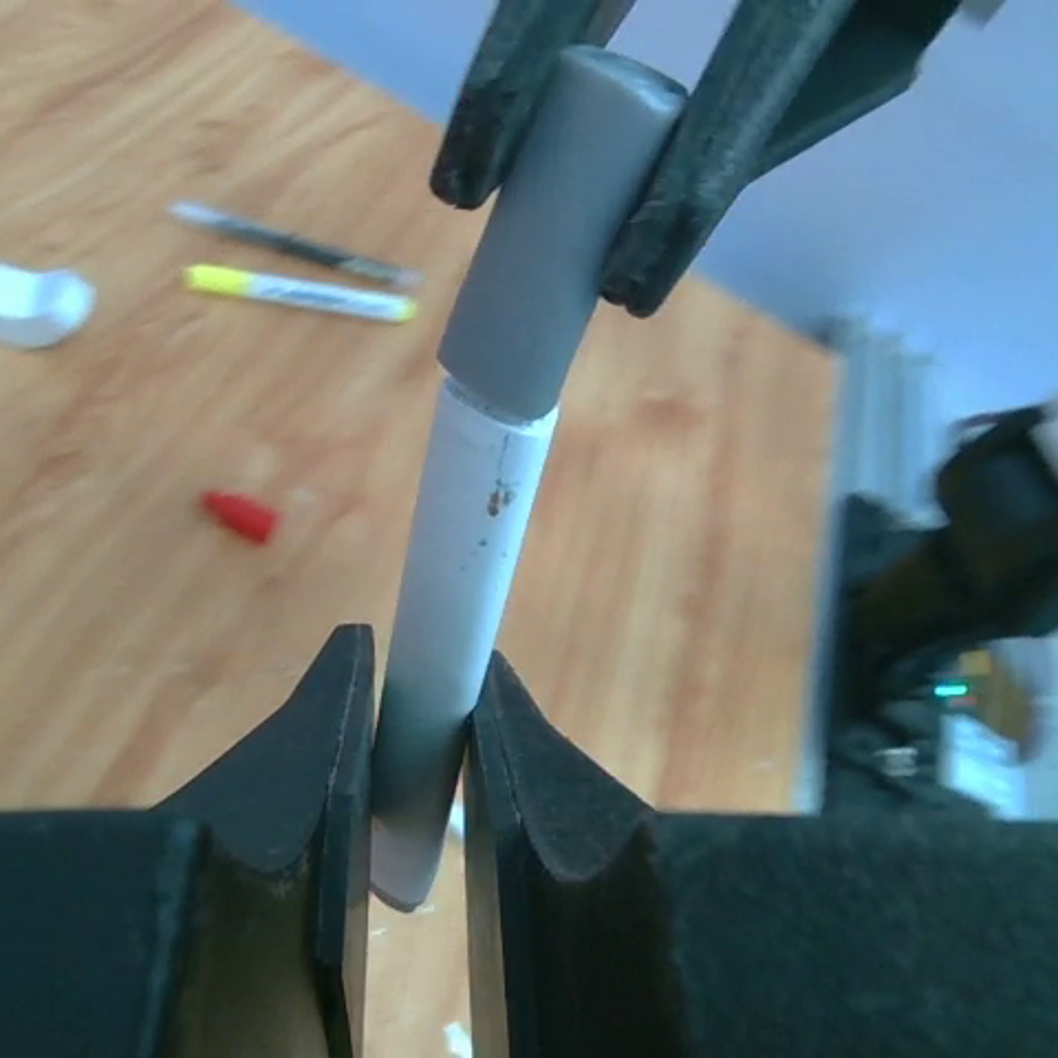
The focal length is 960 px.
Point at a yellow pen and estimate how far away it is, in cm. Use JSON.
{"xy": [210, 276], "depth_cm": 48.8}
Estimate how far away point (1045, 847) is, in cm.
3.4
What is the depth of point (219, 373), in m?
0.464
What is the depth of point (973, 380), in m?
0.737
